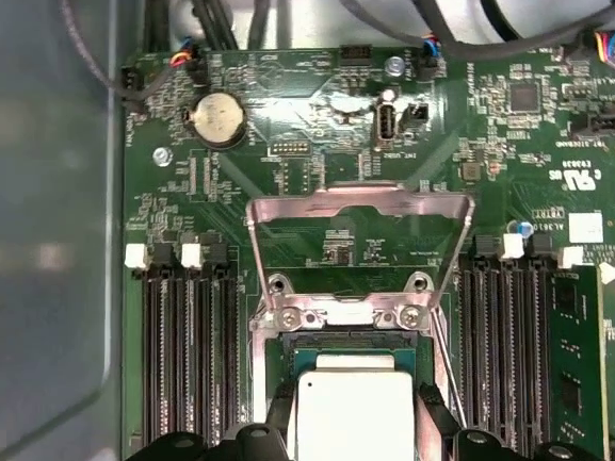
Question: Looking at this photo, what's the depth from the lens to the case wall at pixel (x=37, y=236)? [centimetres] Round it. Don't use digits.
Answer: twelve centimetres

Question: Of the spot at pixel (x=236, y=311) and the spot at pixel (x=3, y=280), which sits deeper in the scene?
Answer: the spot at pixel (x=236, y=311)

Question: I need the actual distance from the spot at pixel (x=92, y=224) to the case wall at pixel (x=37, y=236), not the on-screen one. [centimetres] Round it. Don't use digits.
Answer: three centimetres

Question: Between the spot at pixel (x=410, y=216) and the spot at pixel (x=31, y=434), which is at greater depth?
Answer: the spot at pixel (x=410, y=216)

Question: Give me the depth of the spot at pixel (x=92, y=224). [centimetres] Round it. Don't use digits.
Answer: fifteen centimetres

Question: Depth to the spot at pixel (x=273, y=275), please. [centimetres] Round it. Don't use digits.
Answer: seventeen centimetres

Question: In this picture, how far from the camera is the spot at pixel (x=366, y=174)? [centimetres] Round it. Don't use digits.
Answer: seventeen centimetres

